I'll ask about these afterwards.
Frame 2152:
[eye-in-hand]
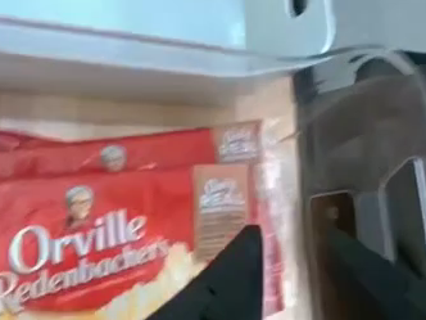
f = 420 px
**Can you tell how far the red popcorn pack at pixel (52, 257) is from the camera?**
16.9 centimetres from the camera.

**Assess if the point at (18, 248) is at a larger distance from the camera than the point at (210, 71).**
no

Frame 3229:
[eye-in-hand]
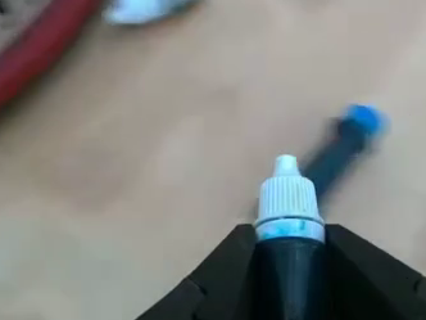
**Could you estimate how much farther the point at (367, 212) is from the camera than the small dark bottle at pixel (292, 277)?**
7.7 centimetres behind.

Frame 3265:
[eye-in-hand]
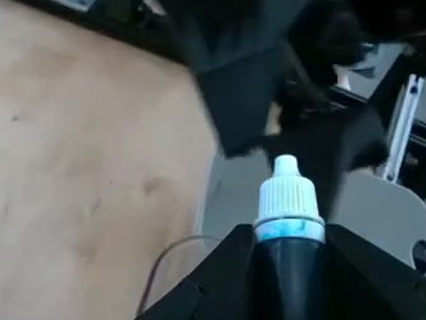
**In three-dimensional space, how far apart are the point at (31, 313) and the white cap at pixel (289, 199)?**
My estimate is 22.3 centimetres.

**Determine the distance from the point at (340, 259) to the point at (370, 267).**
The distance is about 1.0 centimetres.

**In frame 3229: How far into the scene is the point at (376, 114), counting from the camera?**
I'd estimate 16.4 centimetres.

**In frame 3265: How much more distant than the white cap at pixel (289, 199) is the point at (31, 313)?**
About 16.0 centimetres.

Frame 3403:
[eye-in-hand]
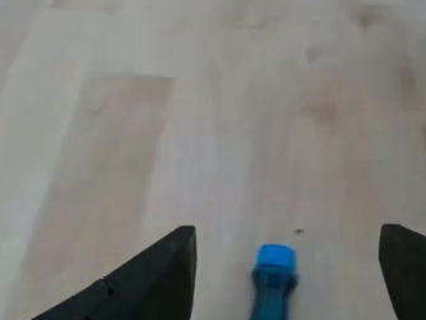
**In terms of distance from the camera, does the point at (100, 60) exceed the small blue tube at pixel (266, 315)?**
yes

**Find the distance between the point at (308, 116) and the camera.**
Looks like 19.0 centimetres.

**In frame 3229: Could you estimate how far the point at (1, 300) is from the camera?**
15.1 centimetres from the camera.

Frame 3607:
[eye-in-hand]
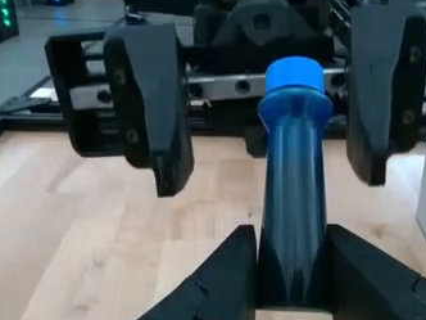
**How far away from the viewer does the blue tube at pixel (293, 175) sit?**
Close to 10.0 centimetres.

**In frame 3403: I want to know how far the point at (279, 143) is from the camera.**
The camera is 18.4 centimetres from the point at (279, 143).

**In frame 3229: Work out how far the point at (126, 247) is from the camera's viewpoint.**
Approximately 15.9 centimetres.

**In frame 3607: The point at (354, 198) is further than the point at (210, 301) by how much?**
Around 39.2 centimetres deeper.

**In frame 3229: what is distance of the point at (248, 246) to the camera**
Close to 9.0 centimetres.

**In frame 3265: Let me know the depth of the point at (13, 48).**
Somewhere near 44.4 centimetres.

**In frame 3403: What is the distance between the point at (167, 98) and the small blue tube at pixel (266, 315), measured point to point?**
Roughly 10.7 centimetres in a straight line.

